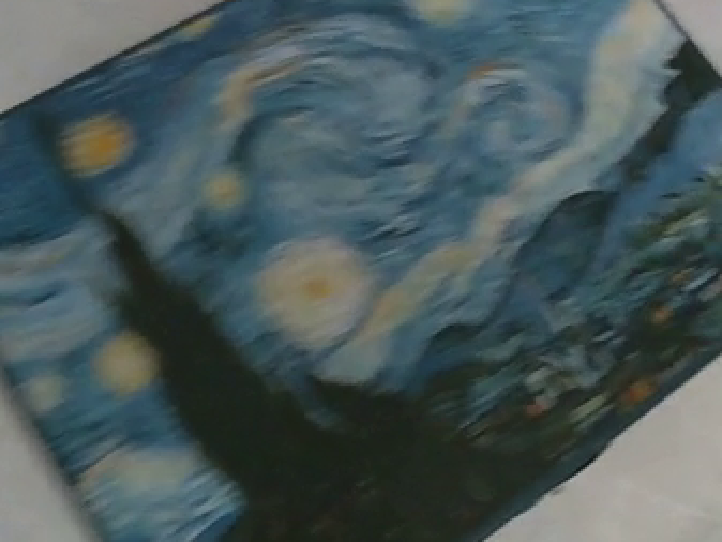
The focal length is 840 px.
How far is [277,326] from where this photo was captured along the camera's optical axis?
0.17 meters

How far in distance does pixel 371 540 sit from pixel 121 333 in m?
0.06

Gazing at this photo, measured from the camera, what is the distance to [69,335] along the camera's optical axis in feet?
0.55

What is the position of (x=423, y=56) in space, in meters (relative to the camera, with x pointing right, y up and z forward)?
(0.014, 0.049, 0.192)

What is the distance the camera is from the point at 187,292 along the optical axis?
0.17 meters

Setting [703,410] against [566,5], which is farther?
[703,410]

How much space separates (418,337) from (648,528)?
0.380 feet

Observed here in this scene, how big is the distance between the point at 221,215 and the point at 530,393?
0.07 meters

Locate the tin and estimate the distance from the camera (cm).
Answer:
[382, 268], 17.7 cm

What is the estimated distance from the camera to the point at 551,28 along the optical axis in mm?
197

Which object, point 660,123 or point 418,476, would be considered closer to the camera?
point 418,476

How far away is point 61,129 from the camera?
0.588 feet

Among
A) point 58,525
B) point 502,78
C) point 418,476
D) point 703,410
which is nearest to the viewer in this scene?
point 418,476

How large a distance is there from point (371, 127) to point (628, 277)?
66mm

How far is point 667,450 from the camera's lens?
0.25 metres

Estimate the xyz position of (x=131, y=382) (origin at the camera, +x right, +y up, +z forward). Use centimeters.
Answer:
(-4.5, -2.2, 16.7)

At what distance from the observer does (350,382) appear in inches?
6.72

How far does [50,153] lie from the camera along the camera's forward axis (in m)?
0.18
